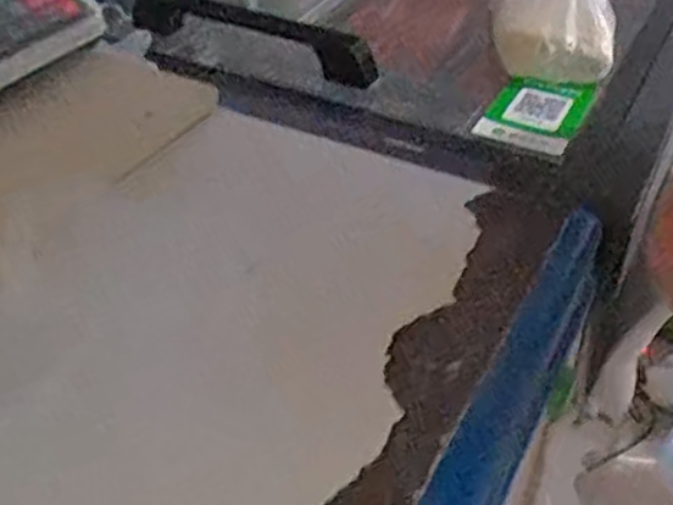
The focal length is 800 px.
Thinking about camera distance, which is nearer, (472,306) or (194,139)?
(472,306)

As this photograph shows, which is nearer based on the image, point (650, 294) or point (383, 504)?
point (383, 504)

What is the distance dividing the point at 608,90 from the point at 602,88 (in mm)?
14

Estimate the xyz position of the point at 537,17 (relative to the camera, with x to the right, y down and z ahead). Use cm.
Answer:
(19.0, -22.2, 73.7)

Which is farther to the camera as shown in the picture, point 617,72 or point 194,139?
point 617,72

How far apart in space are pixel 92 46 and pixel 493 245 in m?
0.37

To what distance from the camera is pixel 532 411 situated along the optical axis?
1.526 feet

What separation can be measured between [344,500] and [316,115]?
42.0 cm

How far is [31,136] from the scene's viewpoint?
0.57 metres

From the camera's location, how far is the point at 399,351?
437mm

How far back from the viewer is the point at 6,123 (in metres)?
0.58

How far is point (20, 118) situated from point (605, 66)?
0.50m

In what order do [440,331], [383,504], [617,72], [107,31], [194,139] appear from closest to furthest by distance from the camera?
[383,504] < [440,331] < [194,139] < [107,31] < [617,72]

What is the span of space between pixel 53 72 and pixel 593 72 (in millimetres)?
464

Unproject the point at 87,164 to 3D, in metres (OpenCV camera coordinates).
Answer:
(-0.169, -0.061, 0.570)

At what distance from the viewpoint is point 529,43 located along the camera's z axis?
73.1cm

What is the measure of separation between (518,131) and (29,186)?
38.6cm

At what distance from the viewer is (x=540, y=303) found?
468mm

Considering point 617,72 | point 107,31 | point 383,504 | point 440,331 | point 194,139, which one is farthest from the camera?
point 617,72

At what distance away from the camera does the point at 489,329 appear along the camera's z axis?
44.8 cm

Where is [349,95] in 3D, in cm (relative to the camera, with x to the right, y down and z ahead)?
(1.3, -14.4, 73.7)

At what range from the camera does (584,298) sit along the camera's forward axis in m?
0.50

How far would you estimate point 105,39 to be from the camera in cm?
67.0
